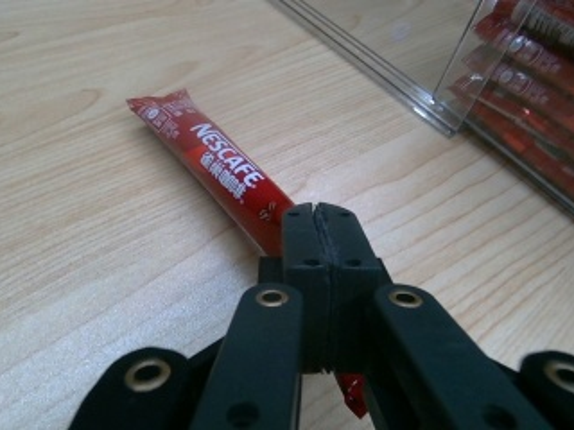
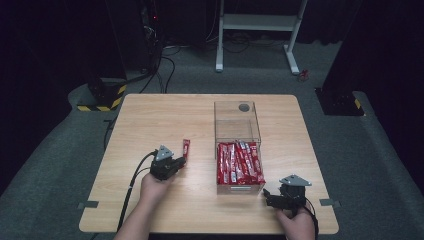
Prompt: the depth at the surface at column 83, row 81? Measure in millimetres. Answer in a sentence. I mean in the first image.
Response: The surface at column 83, row 81 appears at a camera distance of 176 millimeters.

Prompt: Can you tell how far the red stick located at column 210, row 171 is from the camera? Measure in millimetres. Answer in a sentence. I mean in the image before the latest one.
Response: The red stick located at column 210, row 171 sits 123 millimeters from the camera.

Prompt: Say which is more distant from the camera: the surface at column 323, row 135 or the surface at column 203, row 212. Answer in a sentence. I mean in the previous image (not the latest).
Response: For the surface at column 323, row 135 versus the surface at column 203, row 212, the deeper object is the surface at column 323, row 135.

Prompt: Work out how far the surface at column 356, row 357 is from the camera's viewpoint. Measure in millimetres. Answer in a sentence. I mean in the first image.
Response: The estimated depth of the surface at column 356, row 357 from the camera is 81 millimeters.

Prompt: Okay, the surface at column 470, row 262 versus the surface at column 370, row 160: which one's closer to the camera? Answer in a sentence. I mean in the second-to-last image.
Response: For the surface at column 470, row 262 versus the surface at column 370, row 160, closer to the camera is the surface at column 470, row 262.

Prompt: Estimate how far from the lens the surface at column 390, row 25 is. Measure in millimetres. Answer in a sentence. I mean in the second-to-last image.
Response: The camera sees the surface at column 390, row 25 at a depth of 240 millimeters.

